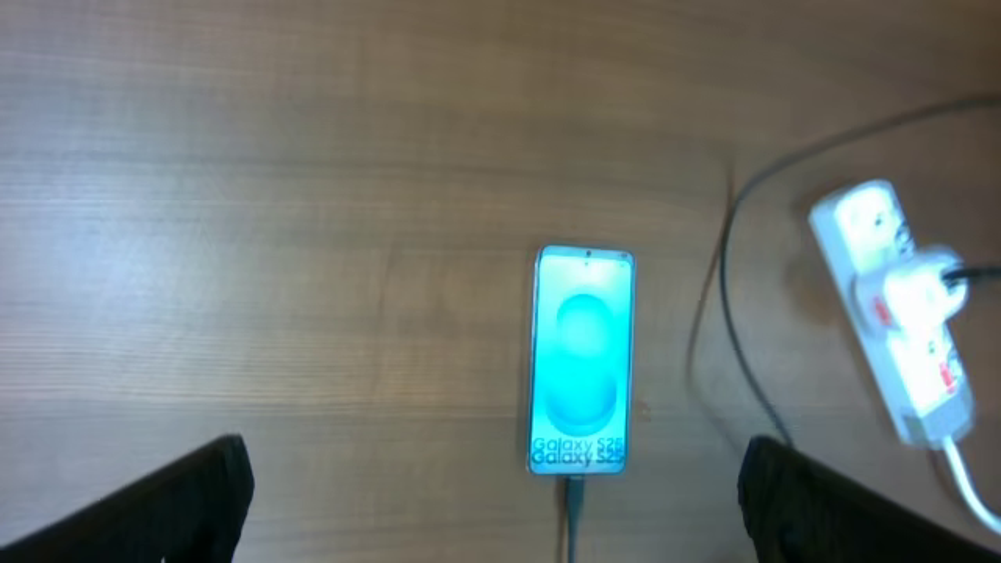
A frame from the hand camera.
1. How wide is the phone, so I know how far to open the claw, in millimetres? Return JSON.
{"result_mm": 69}
